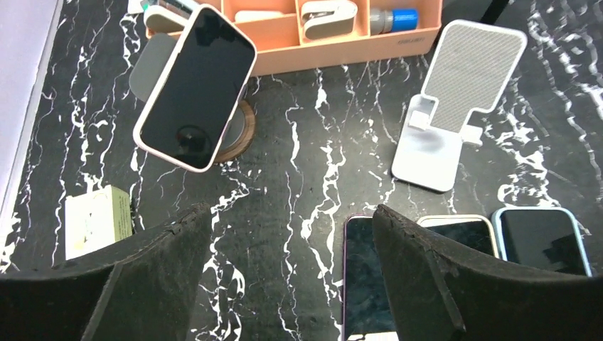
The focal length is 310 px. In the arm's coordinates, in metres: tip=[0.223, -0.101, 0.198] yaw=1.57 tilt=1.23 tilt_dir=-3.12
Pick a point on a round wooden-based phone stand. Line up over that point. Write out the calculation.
Round wooden-based phone stand: at (235, 139)
Spot straight below the gripper: (306, 250)
Offset right in the image ≈ -0.080 m
Offset up in the image ≈ 0.128 m
Image right, in the arm's axes = (cos(yaw), sin(yaw)) = (cos(1.57), sin(1.57)) = (0.001, 1.000)
Image up, in the arm's axes = (-sin(yaw), cos(yaw)) = (-1.000, 0.001)
Move = offset right × image right + offset up × image up = -0.080 × (0.001, 1.000) + 0.128 × (-1.000, 0.001) = (-0.128, -0.080) m
New position = tip + move = (0.223, -0.101) + (-0.128, -0.080) = (0.095, -0.181) m
Length of the move = √((-0.128)² + (-0.080)²) = 0.151 m
Lined up before moving (within 0.02 m)? 0.151 ≥ 0.02, so no
